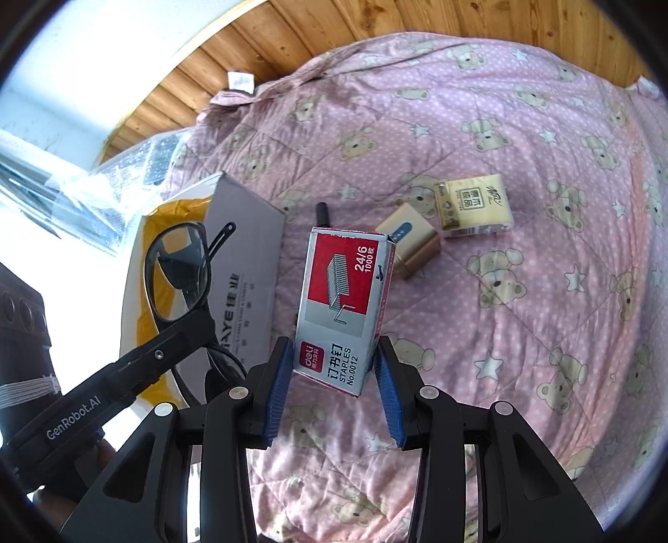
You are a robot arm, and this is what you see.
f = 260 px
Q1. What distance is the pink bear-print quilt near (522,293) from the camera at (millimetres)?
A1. The pink bear-print quilt near (522,293) sits about 191 millimeters away.

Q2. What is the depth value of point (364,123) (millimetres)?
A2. Estimated at 318 millimeters.

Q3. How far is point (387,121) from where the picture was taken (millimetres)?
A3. Maybe 302 millimeters.

